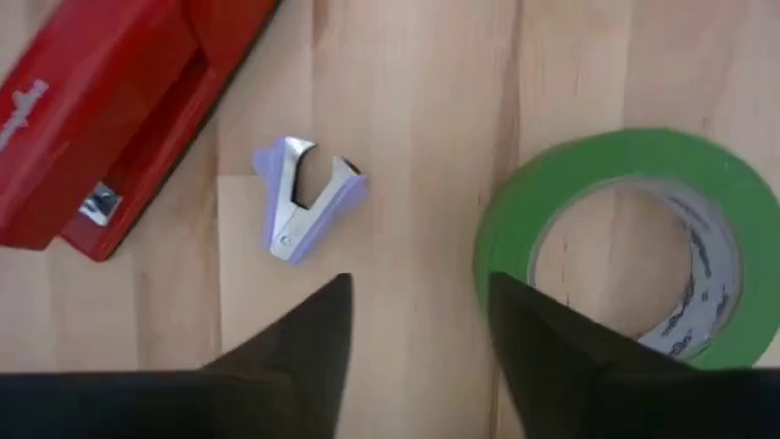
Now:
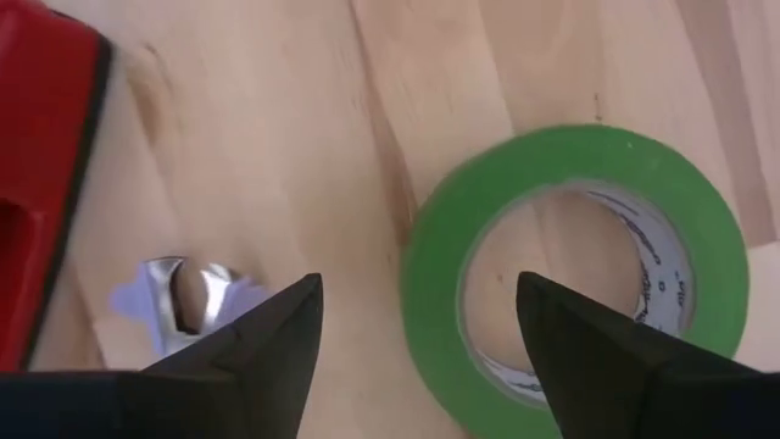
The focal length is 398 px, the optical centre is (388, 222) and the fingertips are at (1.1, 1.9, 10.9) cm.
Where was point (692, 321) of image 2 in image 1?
[724, 329]
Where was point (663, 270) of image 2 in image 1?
[711, 282]
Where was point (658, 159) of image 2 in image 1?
[746, 184]
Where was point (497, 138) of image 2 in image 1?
[605, 127]
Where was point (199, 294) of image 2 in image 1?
[322, 175]
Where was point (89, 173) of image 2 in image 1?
[257, 48]
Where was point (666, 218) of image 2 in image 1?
[733, 237]
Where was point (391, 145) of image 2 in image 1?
[514, 108]
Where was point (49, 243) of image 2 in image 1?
[209, 101]
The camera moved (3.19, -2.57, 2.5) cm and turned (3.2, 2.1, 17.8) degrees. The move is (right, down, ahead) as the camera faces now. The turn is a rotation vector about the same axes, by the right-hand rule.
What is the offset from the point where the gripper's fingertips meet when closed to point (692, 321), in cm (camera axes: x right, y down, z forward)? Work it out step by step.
In image 1: (724, 329)
Lens distortion: small
Corrected for the turn = (724, 329) rotated by (-3.2, -2.1, -17.8) degrees = (722, 245)
Shift in y = 245 − 321 = -76 px
Pixels from centre = 245 − 222 = 23 px
Depth = (focal length × move down − pixels from centre × move ahead) / shift = (398 × (-2.57) − 23 × 2.5) / (-76) = (-1022.86 − 57.5) / (-76) = -1080.36 / (-76) = 14.2 cm
Right of the camera ≈ 11.0 cm
Down from the camera ≈ 3.6 cm
From the fingertips = (right, down, depth) − fingertips = (11.0, 3.6, 14.2) − (1.1, 1.9, 10.9) = (9.9, 1.7, 3.3) cm
Would closing now pinch that exact spot? no
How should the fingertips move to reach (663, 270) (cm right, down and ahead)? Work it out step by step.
In image 1: (711, 282)
Lens distortion: small
Corrected for the turn = (711, 282) rotated by (-3.2, -2.1, -17.8) degrees = (695, 205)
Shift in y = 205 − 270 = -65 px
Pixels from centre = 205 − 222 = -17 px
Depth = (focal length × move down − pixels from centre × move ahead) / shift = (398 × (-2.57) − (-17) × 2.5) / (-65) = (-1022.86 − (-42.5)) / (-65) = -980.36 / (-65) = 15.1 cm
Right of the camera = (x − centre x) × depth / focal length = (663 − 388) × 15.1 / 398 = 10.4 cm
Down from the camera = (y − centre y) × depth / focal length = (270 − 222) × 15.1 / 398 = 1.8 cm
From the fingertips = (right, down, depth) − fingertips = (10.4, 1.8, 15.1) − (1.1, 1.9, 10.9) = (9.3, -0.1, 4.2) cm
Would closing now pinch that exact spot? no
